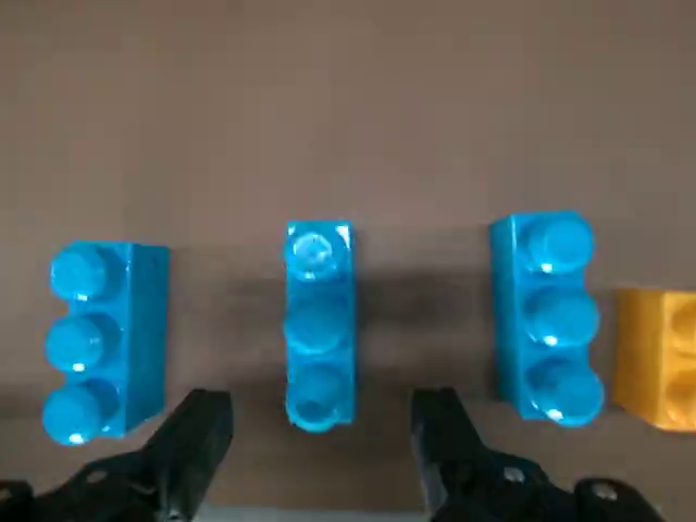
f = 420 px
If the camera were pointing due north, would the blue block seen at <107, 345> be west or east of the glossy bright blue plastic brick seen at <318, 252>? west
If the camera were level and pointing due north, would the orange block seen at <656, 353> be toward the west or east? east
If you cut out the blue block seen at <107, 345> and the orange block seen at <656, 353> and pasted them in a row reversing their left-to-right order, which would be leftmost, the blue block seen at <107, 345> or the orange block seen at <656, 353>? the orange block
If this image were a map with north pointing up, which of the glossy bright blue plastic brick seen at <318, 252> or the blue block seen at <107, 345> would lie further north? the glossy bright blue plastic brick
